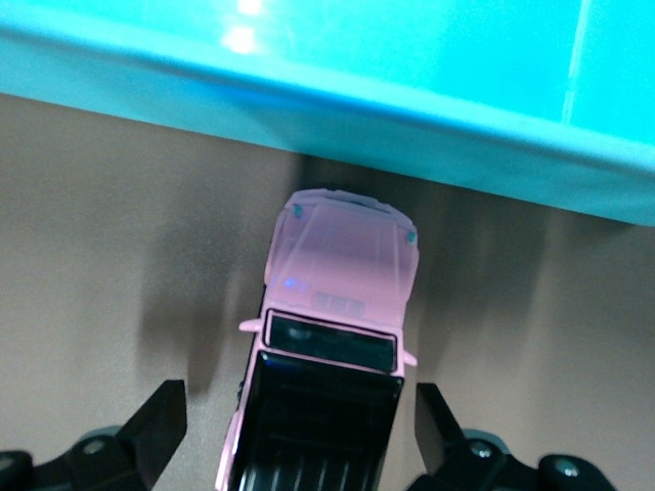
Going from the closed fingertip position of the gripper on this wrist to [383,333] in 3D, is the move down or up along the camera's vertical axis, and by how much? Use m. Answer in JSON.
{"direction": "up", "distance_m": 0.033}

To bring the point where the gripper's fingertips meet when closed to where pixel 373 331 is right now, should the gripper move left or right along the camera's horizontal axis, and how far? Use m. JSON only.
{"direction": "right", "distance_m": 0.024}

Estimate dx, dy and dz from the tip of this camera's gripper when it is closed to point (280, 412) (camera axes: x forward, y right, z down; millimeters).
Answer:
(-50, -3, -12)

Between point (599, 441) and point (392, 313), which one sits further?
point (599, 441)

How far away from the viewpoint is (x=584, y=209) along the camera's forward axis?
159mm

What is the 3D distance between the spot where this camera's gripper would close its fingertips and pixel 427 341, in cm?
5.6

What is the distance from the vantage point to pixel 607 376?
0.589ft

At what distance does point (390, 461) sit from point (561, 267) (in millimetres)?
114

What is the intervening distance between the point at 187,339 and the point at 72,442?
6.3cm

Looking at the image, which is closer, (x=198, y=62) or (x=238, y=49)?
(x=198, y=62)

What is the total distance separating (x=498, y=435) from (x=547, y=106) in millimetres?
148

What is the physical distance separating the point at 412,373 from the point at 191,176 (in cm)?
12.4

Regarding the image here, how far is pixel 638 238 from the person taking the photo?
0.579 feet

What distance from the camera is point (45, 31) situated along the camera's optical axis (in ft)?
0.221

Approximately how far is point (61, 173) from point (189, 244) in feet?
0.183

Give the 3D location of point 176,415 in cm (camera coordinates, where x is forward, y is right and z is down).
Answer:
(14.2, -5.5, 6.1)

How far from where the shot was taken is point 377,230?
0.433ft

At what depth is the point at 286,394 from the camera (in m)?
0.113

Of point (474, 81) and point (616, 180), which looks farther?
point (474, 81)

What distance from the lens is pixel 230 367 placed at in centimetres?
16.4

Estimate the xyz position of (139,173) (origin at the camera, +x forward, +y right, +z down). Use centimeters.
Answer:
(15.5, -7.5, -2.9)

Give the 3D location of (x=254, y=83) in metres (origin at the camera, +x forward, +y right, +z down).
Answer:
(0.074, -0.014, -0.031)

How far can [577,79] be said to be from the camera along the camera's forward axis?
174 mm

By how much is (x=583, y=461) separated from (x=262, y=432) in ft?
0.276

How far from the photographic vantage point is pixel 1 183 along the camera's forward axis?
151 mm

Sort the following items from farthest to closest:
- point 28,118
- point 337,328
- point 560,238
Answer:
point 560,238 > point 28,118 > point 337,328

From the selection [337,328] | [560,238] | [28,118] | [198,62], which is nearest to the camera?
[198,62]
